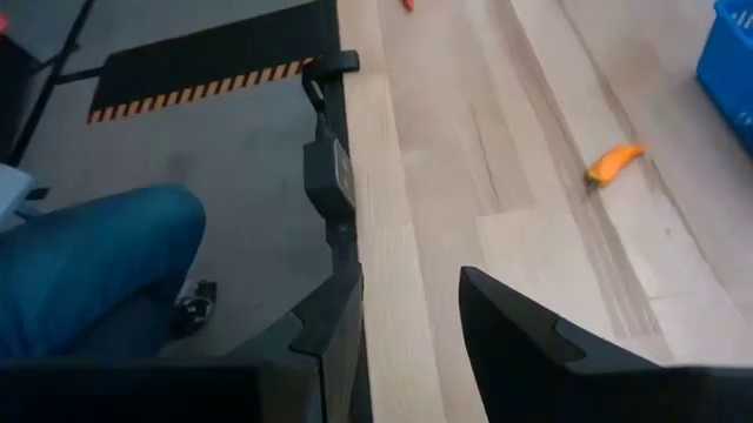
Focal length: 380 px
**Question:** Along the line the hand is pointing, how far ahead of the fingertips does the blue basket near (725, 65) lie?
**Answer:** 21cm

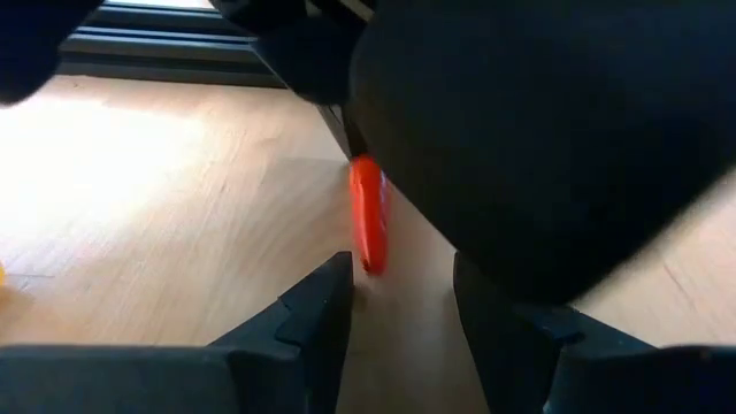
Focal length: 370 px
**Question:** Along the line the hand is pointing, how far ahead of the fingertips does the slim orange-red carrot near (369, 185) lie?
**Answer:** 3cm

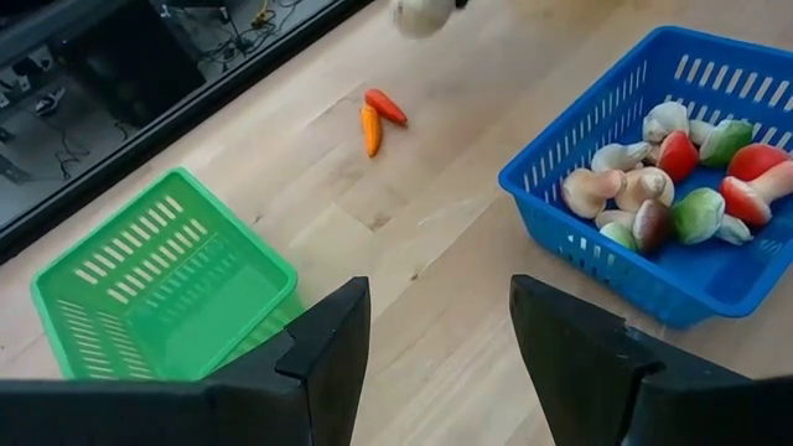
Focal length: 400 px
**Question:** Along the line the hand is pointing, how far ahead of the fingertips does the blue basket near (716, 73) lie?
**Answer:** 15cm

